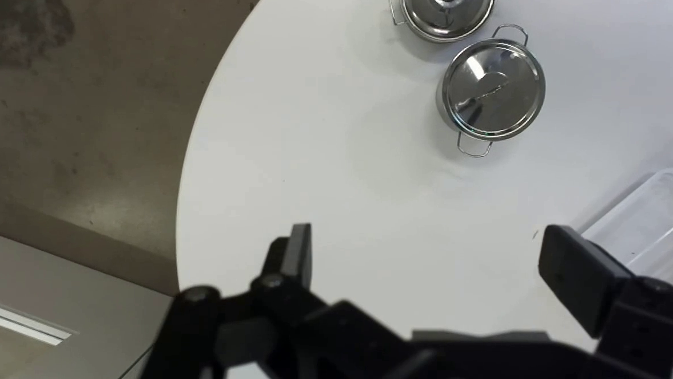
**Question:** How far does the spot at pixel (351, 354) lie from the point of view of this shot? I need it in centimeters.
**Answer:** 8.4 centimetres

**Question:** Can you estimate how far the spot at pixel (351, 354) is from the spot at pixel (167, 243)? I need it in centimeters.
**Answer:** 130.7 centimetres

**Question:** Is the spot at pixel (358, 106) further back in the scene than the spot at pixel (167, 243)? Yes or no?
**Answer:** No

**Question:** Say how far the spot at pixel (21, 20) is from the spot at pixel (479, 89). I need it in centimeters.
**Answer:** 143.3 centimetres

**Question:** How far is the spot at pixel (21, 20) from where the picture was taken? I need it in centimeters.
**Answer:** 127.3 centimetres

